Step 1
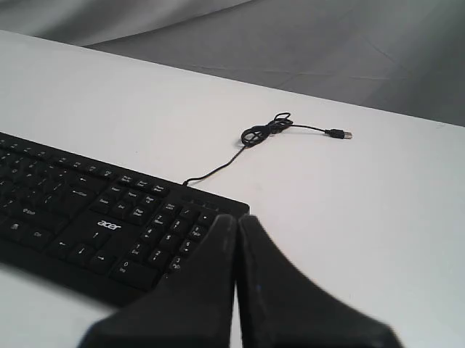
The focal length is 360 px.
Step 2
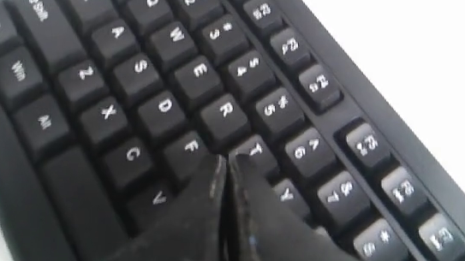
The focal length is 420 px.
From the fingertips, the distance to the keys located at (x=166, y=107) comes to 51 millimeters.
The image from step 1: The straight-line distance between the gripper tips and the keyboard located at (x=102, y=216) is 249 millimeters.
